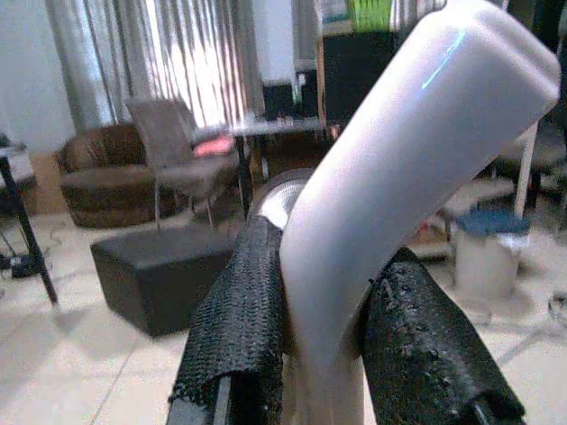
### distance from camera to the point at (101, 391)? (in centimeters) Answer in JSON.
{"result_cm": 103.0}

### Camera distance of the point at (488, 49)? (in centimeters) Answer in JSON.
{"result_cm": 6.0}

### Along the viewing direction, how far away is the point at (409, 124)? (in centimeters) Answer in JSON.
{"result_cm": 6.3}

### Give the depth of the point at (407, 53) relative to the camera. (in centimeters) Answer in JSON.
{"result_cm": 6.7}

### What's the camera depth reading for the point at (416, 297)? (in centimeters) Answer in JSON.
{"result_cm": 6.4}

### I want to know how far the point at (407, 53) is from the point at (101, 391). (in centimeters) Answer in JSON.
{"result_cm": 122.4}

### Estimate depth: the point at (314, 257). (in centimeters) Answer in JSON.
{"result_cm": 7.0}

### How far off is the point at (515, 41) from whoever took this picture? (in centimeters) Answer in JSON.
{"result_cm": 6.1}

